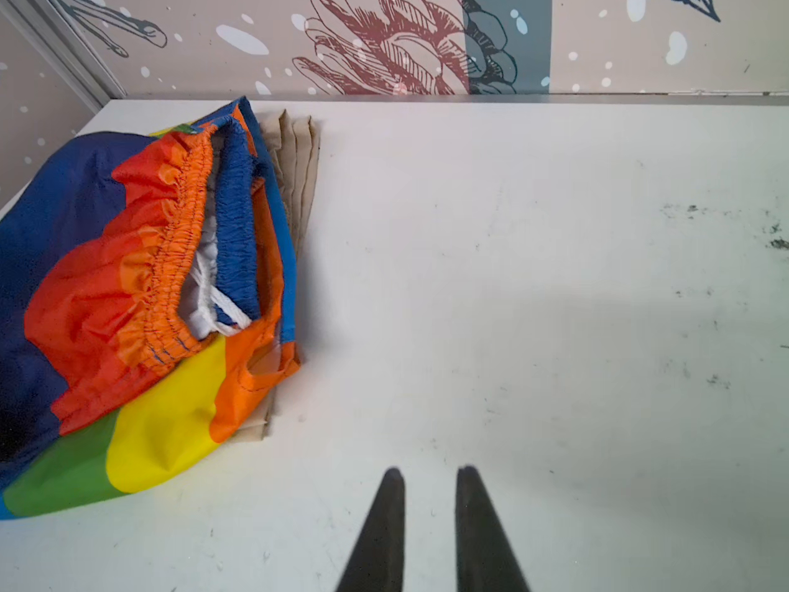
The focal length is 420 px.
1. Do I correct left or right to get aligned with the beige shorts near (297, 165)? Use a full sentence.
With the gripper as reference, the beige shorts near (297, 165) sit to the left.
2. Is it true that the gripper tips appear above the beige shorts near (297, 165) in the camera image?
No.
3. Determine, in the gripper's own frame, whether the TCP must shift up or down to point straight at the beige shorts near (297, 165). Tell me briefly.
Go down.
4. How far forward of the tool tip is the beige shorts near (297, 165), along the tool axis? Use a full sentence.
The approach-axis offset between the TCP and the beige shorts near (297, 165) is 35.8 cm.
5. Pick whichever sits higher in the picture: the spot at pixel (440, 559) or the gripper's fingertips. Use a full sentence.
The gripper's fingertips are higher in the picture.
